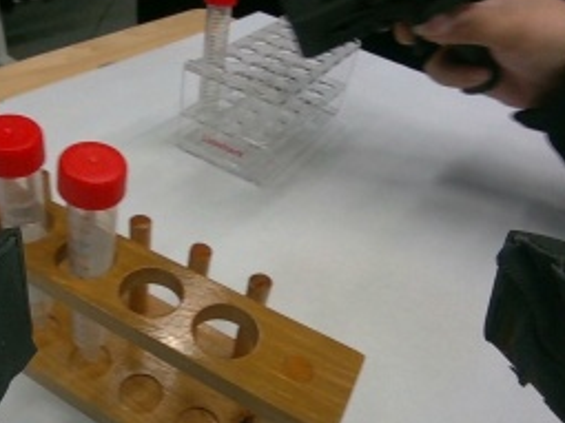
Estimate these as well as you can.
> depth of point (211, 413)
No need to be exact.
21cm.
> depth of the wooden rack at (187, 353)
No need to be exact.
15cm.
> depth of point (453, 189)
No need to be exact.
42cm.
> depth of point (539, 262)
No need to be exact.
8cm.
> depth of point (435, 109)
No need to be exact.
53cm.
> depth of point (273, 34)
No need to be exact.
43cm.
